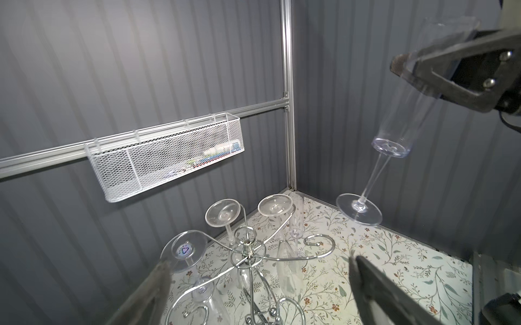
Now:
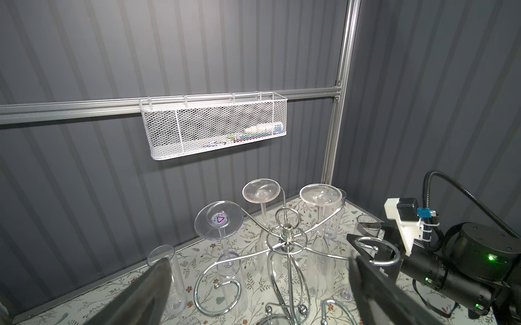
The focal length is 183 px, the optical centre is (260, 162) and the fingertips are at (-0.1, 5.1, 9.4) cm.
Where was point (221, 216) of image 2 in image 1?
[186, 247]
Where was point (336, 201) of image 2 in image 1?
[289, 207]
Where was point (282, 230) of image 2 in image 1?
[243, 246]
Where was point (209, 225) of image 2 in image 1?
[175, 259]
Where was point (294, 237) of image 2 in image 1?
[254, 250]
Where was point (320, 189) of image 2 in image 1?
[275, 199]
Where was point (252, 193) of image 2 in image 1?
[214, 216]
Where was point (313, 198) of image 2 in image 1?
[270, 209]
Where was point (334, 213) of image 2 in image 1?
[287, 220]
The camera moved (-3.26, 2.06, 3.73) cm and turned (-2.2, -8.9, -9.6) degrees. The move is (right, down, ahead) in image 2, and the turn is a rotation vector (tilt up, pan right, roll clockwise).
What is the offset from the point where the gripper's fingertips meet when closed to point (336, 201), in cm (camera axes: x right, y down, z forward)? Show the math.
In image 1: (289, 207)
Lens distortion: small
Without the rotation = (289, 207) rotated by (2.2, 8.9, 9.6) degrees = (311, 208)
Disparity in x = 311 - 336 = -25 px
Pixels from centre = 311 - 260 = 51 px
Depth = (focal length * move right - pixels from centre * move ahead) / disparity = (183 * (-3.26) - 51 * 3.73) / (-25) = (-596.58 - 190.23) / (-25) = -786.81 / (-25) = 31.5 cm
Right of the camera ~ 13.1 cm
Down from the camera ~ 6.2 cm
Offset = (right, down, depth) - fingertips = (13.1, 6.2, 31.5) - (-0.1, 5.1, 9.4) = (13.2, 1.1, 22.1) cm
Between the fingers? no
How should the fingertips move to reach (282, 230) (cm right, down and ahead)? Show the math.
In image 1: (243, 246)
Lens distortion: small
Without the rotation = (243, 246) rotated by (2.2, 8.9, 9.6) degrees = (259, 235)
Disparity in x = 259 - 282 = -23 px
Pixels from centre = 259 - 260 = -1 px
Depth = (focal length * move right - pixels from centre * move ahead) / disparity = (183 * (-3.26) - (-1) * 3.73) / (-23) = (-596.58 - (-3.73)) / (-23) = -592.85 / (-23) = 25.8 cm
Right of the camera ~ 3.1 cm
Down from the camera ~ 9.0 cm
Offset = (right, down, depth) - fingertips = (3.1, 9.0, 25.8) - (-0.1, 5.1, 9.4) = (3.2, 3.9, 16.4) cm
Between the fingers? no
